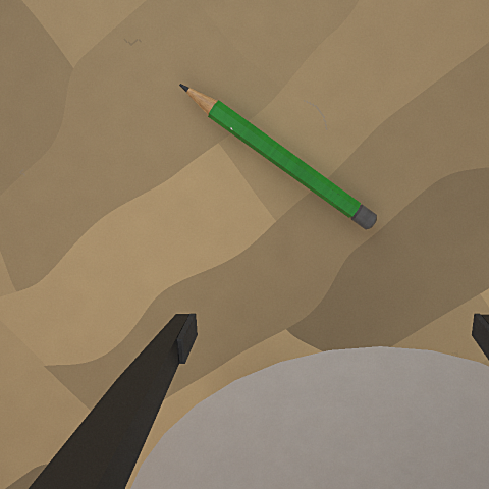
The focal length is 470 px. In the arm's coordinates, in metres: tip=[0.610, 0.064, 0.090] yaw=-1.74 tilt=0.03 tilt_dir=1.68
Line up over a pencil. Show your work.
Pencil: pixel (283, 159)
Spot straight below the gripper: (329, 264)
Offset right in the picture ≈ -0.018 m
Offset up in the picture ≈ 0.045 m
Picture right, in the arm's axes = (cos(yaw), sin(yaw)) = (cos(-1.74), sin(-1.74)) = (-0.168, -0.986)
Picture up, in the arm's axes = (-sin(yaw), cos(yaw)) = (0.986, -0.168)
Move = offset right * picture right + offset up * picture up = -0.018 * (-0.168, -0.986) + 0.045 * (0.986, -0.168) = (0.047, 0.010) m
New position = tip + move = (0.610, 0.064) + (0.047, 0.010) = (0.657, 0.074) m
Distance to move = sqrt(0.047^2 + 0.010^2) = 0.048 m
Already lined up (within 0.02 m)? 0.048 >= 0.02, so no
